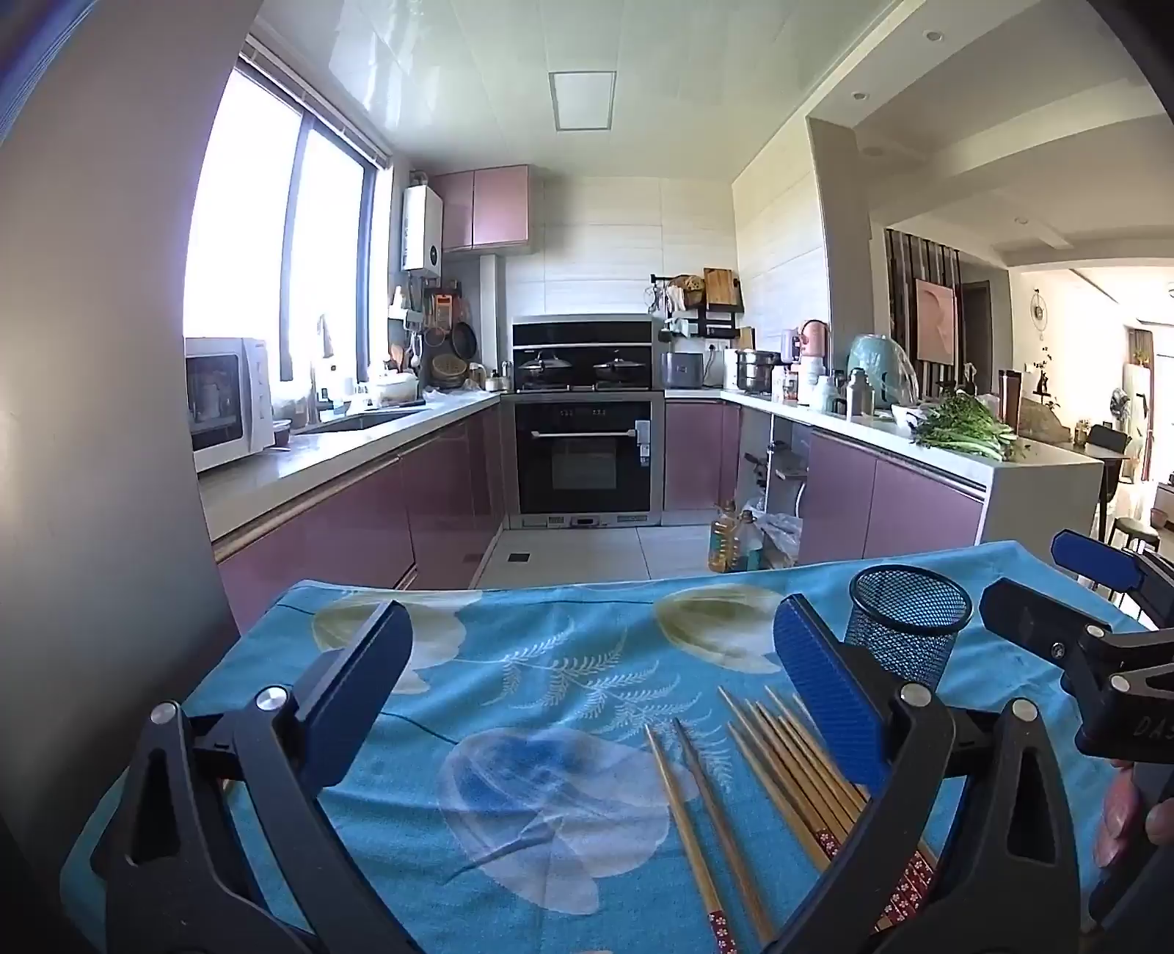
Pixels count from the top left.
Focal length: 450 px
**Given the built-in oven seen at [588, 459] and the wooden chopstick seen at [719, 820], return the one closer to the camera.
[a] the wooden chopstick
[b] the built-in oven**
[a] the wooden chopstick

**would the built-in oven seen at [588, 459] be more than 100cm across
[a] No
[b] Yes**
[a] No

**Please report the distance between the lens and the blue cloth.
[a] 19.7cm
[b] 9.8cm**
[a] 19.7cm

